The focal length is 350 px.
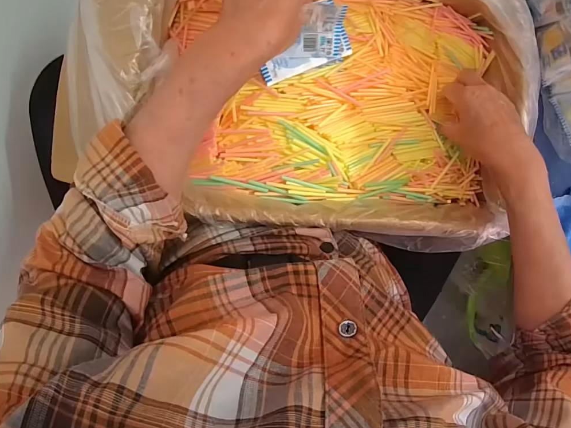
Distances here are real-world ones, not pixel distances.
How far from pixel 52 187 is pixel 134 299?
22.4 cm

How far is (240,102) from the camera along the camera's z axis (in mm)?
352

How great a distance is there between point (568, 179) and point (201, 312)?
485mm

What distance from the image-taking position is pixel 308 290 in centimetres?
23.4

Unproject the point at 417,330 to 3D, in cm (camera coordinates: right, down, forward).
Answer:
(10.4, 9.7, 26.2)

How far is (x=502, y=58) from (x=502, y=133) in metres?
0.127

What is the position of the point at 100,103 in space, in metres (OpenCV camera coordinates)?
(-0.165, -0.091, 0.266)

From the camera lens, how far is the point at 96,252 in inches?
8.90

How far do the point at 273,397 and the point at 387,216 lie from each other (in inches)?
7.88

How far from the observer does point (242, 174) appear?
35.3 centimetres

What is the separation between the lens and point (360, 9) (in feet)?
1.148

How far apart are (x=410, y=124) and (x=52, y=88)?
40.7 centimetres

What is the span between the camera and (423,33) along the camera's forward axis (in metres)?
0.366

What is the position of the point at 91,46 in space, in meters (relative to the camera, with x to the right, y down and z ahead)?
(-0.185, -0.145, 0.260)

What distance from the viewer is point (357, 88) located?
0.362m

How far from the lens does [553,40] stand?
0.904 feet

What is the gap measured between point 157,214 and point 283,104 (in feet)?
0.618

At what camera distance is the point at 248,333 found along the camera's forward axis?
173 mm
